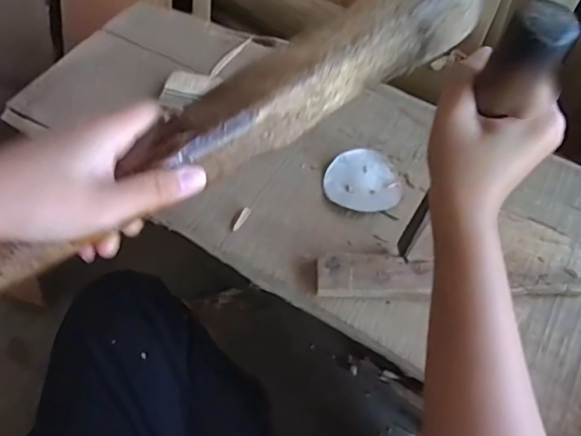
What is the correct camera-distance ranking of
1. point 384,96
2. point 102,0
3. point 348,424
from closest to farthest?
point 384,96, point 348,424, point 102,0

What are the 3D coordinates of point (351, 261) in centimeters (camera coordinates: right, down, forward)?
(6.0, 4.3, 52.2)

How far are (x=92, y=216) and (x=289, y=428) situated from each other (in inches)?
24.51

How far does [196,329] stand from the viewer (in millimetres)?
659

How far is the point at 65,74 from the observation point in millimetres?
630

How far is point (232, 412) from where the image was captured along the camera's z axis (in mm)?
638

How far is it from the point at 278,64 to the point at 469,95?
0.390ft

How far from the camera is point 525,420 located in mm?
309

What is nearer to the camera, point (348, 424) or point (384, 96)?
point (384, 96)

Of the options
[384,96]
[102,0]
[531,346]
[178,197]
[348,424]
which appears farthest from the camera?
[102,0]

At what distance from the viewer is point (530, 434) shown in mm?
307

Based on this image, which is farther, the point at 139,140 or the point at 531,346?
the point at 531,346

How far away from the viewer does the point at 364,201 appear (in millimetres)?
570

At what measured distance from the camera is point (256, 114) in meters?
0.310

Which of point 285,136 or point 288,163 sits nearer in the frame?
point 285,136

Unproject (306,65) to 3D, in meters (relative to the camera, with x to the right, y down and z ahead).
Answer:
(0.010, -0.095, 0.318)

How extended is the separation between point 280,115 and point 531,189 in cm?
37.9

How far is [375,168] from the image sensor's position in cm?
58.5

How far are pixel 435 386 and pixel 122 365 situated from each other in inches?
14.30

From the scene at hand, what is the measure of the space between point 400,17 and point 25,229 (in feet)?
0.835

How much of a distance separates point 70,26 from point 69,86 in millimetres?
328

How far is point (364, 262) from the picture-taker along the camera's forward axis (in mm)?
524

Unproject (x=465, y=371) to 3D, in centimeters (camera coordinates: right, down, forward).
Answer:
(10.5, 9.2, 32.1)
